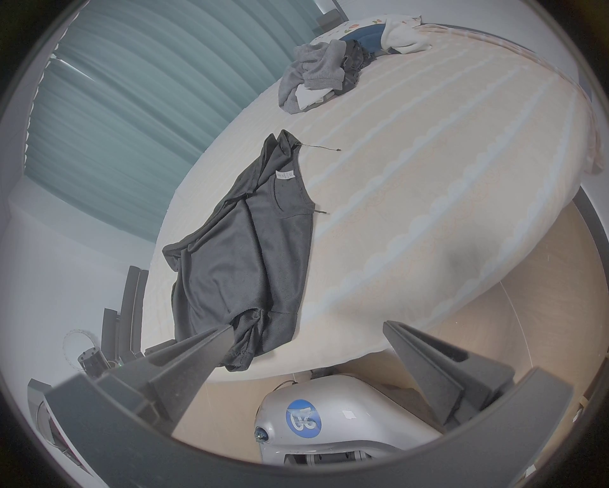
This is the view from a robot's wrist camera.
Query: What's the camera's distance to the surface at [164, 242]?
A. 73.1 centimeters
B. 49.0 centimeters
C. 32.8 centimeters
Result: A. 73.1 centimeters
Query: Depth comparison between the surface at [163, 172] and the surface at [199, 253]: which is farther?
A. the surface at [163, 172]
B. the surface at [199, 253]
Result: A. the surface at [163, 172]
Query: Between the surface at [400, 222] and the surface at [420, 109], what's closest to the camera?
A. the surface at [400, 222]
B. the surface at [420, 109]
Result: A. the surface at [400, 222]
